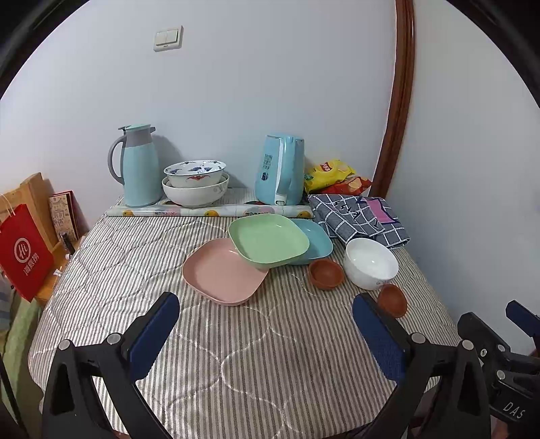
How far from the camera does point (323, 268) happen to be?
39.8 cm

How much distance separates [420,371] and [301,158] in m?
0.57

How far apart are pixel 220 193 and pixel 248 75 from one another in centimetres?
38.4

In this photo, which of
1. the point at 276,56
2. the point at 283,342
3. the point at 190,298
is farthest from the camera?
the point at 276,56

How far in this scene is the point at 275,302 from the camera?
1.130ft

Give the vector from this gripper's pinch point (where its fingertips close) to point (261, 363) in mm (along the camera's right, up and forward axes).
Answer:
(-7, -148, 124)

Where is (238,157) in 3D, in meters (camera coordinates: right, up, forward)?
(-0.094, 0.254, 0.647)

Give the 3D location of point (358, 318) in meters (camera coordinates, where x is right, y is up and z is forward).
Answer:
(0.050, -0.046, 0.099)

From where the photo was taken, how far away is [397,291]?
1.118 feet

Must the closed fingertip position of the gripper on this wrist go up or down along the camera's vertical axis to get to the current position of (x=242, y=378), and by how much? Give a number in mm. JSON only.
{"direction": "down", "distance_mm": 161}

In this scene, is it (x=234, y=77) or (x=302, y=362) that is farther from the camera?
(x=234, y=77)

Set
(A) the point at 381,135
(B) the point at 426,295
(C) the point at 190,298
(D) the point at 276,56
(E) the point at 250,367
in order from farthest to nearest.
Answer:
(A) the point at 381,135 → (D) the point at 276,56 → (B) the point at 426,295 → (C) the point at 190,298 → (E) the point at 250,367

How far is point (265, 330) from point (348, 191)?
0.46m

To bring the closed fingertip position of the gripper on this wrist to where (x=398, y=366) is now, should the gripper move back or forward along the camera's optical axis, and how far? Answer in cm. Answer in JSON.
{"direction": "back", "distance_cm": 7.4}

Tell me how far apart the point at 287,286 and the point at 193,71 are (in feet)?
2.13

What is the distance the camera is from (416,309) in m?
0.34

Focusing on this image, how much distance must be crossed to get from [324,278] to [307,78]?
59.7 centimetres

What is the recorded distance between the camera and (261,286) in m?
0.37

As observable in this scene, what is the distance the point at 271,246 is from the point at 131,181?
1.423 feet

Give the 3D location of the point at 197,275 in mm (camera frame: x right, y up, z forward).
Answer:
(-128, -77, 367)

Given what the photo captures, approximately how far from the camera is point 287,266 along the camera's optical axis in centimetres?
41.6

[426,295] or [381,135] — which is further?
[381,135]

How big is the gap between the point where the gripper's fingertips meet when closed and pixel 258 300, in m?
0.23

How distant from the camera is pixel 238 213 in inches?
20.97

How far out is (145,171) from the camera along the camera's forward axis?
0.49m

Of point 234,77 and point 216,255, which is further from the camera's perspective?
point 234,77

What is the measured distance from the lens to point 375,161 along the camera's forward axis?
2.345 feet
